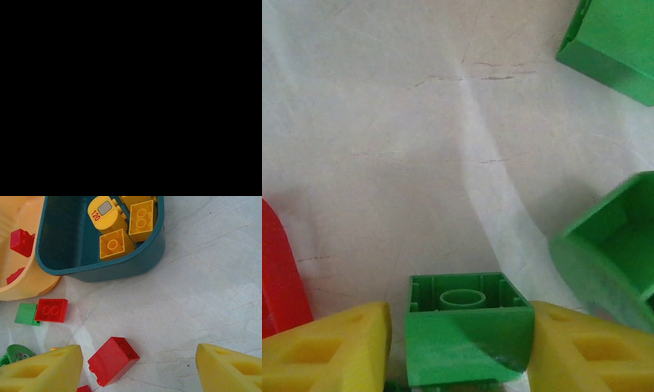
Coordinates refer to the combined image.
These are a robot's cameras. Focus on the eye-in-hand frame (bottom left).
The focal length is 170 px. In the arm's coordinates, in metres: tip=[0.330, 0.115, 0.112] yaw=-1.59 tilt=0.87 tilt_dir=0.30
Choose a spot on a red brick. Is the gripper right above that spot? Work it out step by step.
Red brick: pixel (113, 360)
Where the gripper would land: (170, 352)
Offset right in the picture ≈ -0.052 m
Offset up in the picture ≈ -0.007 m
Picture right, in the arm's axes = (cos(yaw), sin(yaw)) = (cos(-1.59), sin(-1.59)) = (-0.019, -1.000)
Picture up, in the arm's axes = (-sin(yaw), cos(yaw)) = (1.000, -0.019)
Move = offset right × picture right + offset up × picture up = -0.052 × (-0.019, -1.000) + (-0.007) × (1.000, -0.019) = (-0.006, 0.052) m
New position = tip + move = (0.330, 0.115) + (-0.006, 0.052) = (0.324, 0.167) m
Length of the move = √((-0.006)² + 0.052²) = 0.052 m
Lined up (within 0.02 m)? 0.052 ≥ 0.02, so no
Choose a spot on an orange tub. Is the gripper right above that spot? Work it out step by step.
Orange tub: pixel (30, 287)
Where the gripper would land: (170, 352)
Offset right in the picture ≈ -0.179 m
Offset up in the picture ≈ 0.085 m
Picture right, in the arm's axes = (cos(yaw), sin(yaw)) = (cos(-1.59), sin(-1.59)) = (-0.019, -1.000)
Picture up, in the arm's axes = (-sin(yaw), cos(yaw)) = (1.000, -0.019)
Move = offset right × picture right + offset up × picture up = -0.179 × (-0.019, -1.000) + 0.085 × (1.000, -0.019) = (0.088, 0.177) m
New position = tip + move = (0.330, 0.115) + (0.088, 0.177) = (0.418, 0.292) m
Length of the move = √(0.088² + 0.177²) = 0.198 m
Lined up (within 0.02 m)? 0.198 ≥ 0.02, so no
